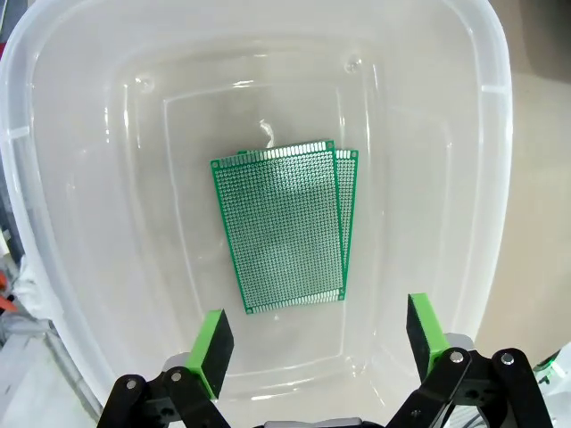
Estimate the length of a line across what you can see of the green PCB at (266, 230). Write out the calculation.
Real span ≈ 8.1 cm
Opposite edges: (227, 236), (340, 219)
Apparent span = √((340 − 227)² + (236 − 219)²) = 114 px
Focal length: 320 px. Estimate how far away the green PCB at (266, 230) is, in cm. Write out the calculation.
Depth = focal length × real span / apparent span = 320 × 8.1 / 114 = 22.7 cm
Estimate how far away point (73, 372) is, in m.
1.156
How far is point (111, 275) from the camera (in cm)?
21.5
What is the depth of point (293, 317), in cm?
25.7
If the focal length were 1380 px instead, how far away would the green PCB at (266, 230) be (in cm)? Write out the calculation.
Depth = focal length × real span / apparent span = 1380 × 8.1 / 114 = 98.1 cm
